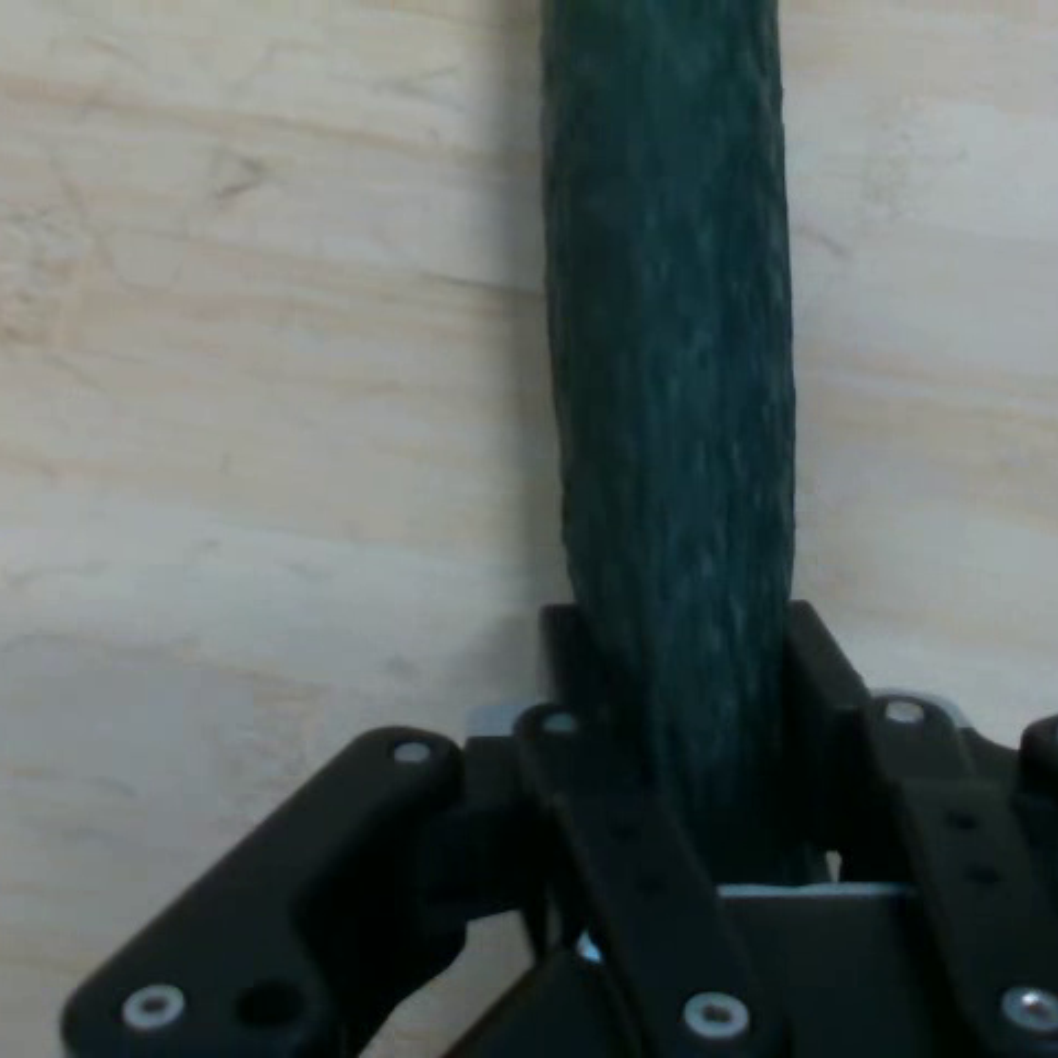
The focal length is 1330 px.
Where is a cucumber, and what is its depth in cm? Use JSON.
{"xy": [664, 98], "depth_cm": 18.4}
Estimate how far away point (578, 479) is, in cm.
18.5
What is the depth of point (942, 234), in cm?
22.9
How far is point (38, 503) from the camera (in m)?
0.22
